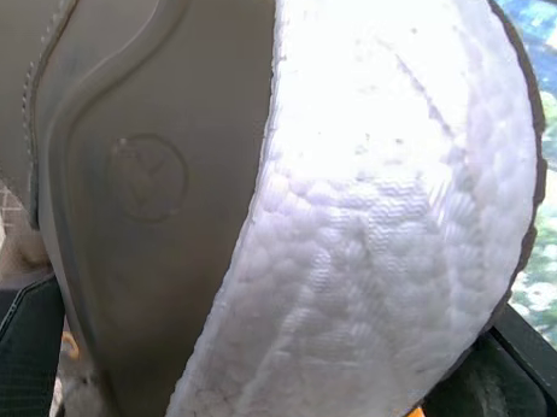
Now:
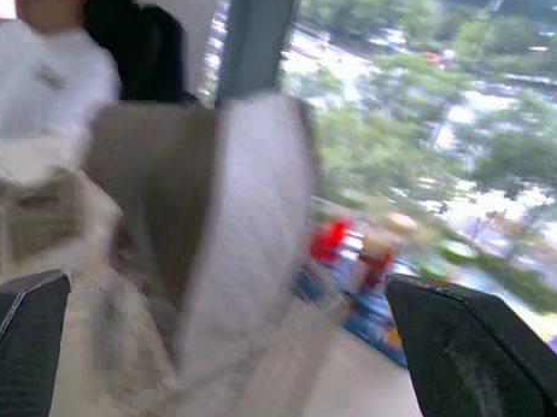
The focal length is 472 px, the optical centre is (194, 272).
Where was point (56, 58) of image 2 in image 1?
hidden
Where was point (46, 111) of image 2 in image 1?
hidden
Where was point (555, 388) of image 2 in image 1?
on the gripper
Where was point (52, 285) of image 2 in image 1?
on the gripper
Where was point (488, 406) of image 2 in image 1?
on the gripper
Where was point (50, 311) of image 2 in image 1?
on the gripper
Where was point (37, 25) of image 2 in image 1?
out of view
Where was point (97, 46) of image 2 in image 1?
hidden
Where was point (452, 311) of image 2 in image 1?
on the gripper
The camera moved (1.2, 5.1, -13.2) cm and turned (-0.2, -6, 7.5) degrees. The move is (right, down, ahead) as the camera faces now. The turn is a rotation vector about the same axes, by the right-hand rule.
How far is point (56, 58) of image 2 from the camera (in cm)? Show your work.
In image 1: hidden, so can't triangulate
Depth by eye ≈ 98.2 cm
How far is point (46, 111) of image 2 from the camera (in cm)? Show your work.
In image 1: hidden, so can't triangulate
Depth by eye ≈ 96.4 cm
